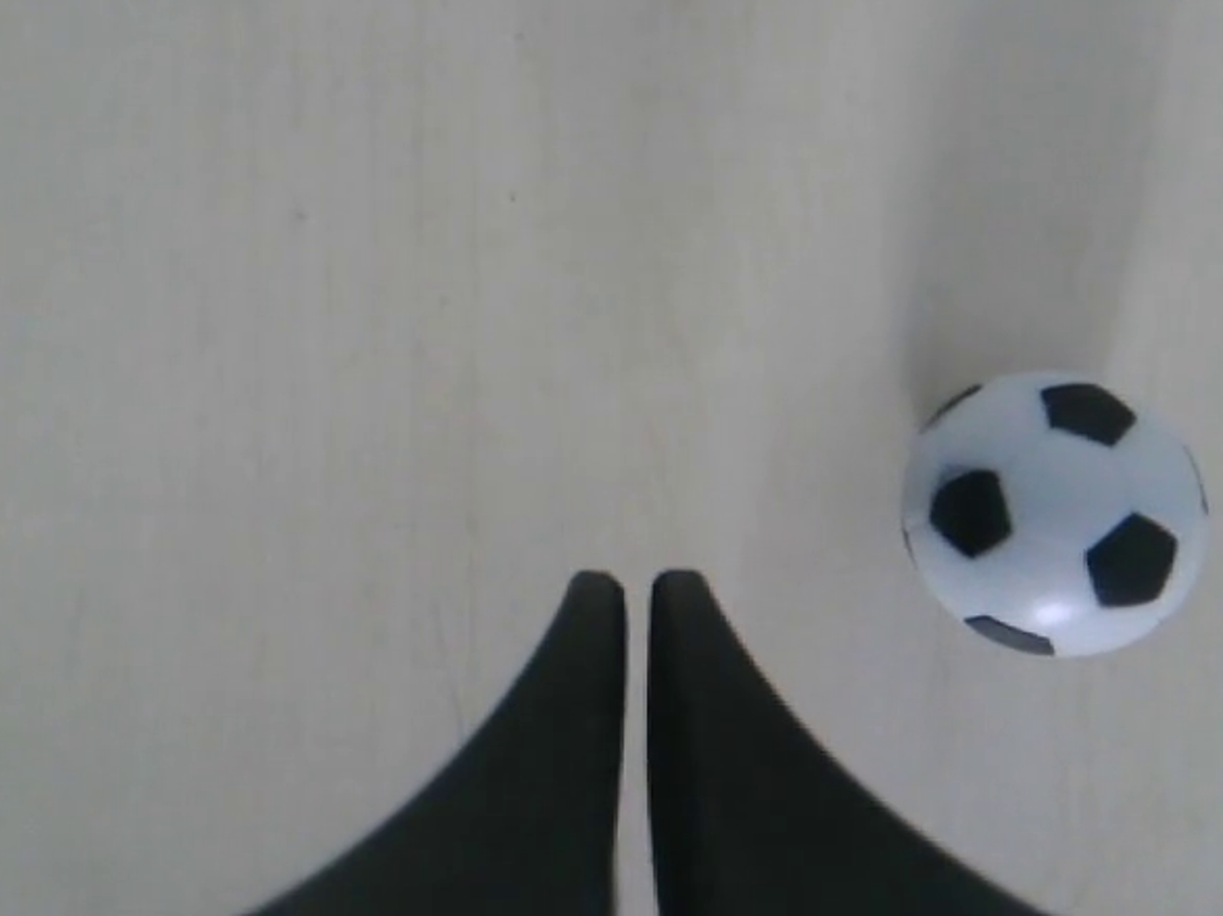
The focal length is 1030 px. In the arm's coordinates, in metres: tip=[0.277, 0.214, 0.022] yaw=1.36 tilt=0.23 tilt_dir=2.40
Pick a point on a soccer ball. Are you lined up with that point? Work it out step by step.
Soccer ball: pixel (1054, 503)
Where the gripper would land: (623, 572)
Offset right in the image: about 0.043 m
Offset up in the image: about 0.019 m
Image right, in the arm's axes = (cos(yaw), sin(yaw)) = (cos(1.36), sin(1.36)) = (0.209, 0.978)
Image up, in the arm's axes = (-sin(yaw), cos(yaw)) = (-0.978, 0.209)
Move = offset right * image right + offset up * image up = 0.043 * (0.209, 0.978) + 0.019 * (-0.978, 0.209) = (-0.010, 0.046) m
New position = tip + move = (0.277, 0.214) + (-0.010, 0.046) = (0.267, 0.260) m
Length of the move = sqrt((-0.010)^2 + 0.046^2) = 0.047 m
Lined up (within 0.02 m)? 0.047 >= 0.02, so no
